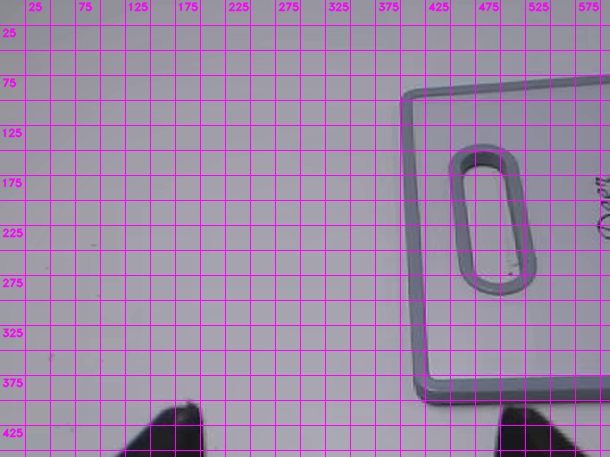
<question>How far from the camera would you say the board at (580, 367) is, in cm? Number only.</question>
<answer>35.9</answer>
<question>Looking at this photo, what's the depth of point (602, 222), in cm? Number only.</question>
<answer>41.5</answer>
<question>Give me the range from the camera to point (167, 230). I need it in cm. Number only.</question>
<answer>46.4</answer>
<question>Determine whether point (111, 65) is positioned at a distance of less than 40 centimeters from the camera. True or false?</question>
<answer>false</answer>
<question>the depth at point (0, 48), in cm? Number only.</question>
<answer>62.1</answer>
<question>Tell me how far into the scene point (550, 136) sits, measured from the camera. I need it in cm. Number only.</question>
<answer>46.4</answer>
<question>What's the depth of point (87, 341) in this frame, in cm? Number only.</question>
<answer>41.7</answer>
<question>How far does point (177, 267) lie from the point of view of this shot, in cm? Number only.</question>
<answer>44.4</answer>
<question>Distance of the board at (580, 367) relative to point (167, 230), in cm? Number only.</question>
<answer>24.5</answer>
